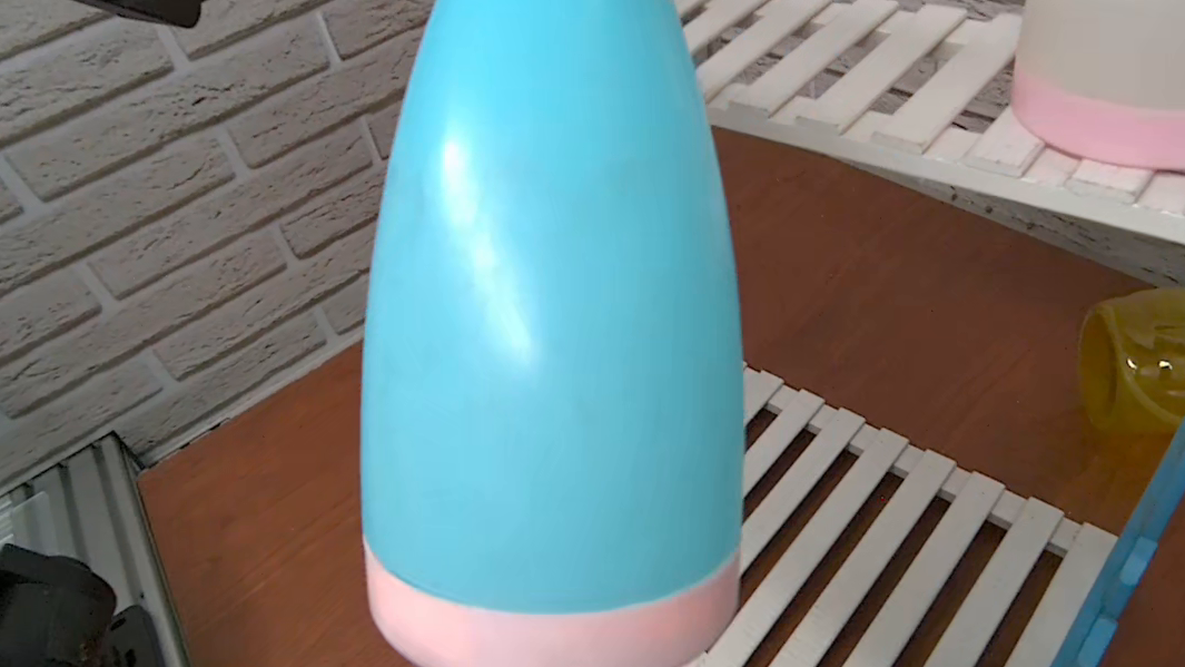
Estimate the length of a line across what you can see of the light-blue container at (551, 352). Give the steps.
True size ~ 6.1 cm
Edge pixels: (381, 213), (726, 213)
Size in the image = 726 - 381 = 345 px
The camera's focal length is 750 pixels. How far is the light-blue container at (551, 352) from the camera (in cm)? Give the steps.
Distance = focal length * true size / size in the image = 750 * 6.1 / 345 = 13.3 cm
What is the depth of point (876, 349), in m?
0.59
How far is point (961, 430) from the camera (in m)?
0.53
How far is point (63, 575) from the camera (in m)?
0.41
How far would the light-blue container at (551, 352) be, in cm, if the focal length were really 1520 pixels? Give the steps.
Distance = focal length * true size / size in the image = 1520 * 6.1 / 345 = 26.9 cm
